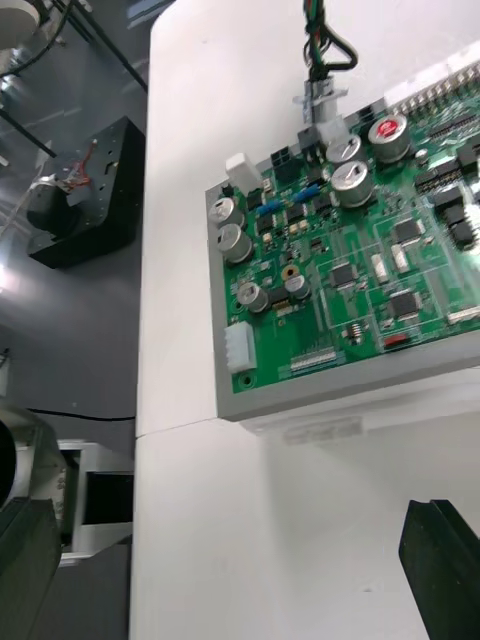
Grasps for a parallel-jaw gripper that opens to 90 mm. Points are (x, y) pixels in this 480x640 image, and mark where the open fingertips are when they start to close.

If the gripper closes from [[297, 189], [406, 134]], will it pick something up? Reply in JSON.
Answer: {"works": false, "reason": "blocked"}

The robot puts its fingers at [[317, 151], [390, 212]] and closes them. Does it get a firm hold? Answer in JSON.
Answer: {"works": true}

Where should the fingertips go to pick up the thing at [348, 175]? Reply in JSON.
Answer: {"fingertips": [[329, 136], [376, 227]]}

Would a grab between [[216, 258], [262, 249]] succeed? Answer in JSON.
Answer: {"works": true}

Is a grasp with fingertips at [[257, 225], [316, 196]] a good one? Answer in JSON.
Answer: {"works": false, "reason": "misses"}

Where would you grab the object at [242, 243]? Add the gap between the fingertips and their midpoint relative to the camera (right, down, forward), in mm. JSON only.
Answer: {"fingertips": [[209, 263], [269, 227]], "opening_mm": 42, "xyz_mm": [2, -44, 231]}

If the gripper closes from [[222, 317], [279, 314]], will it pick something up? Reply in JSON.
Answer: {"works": false, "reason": "slips"}

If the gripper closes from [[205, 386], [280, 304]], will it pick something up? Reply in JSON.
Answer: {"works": false, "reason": "slips"}

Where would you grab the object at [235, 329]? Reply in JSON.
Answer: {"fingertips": [[214, 357], [273, 341]]}

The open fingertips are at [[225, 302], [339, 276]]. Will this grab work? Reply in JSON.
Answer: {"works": true}

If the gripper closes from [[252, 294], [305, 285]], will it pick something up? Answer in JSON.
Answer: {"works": false, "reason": "too_narrow"}

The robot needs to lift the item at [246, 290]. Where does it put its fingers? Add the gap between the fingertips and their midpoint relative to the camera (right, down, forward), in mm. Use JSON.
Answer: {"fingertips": [[224, 311], [339, 276]], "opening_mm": 65, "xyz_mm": [22, -13, 204]}

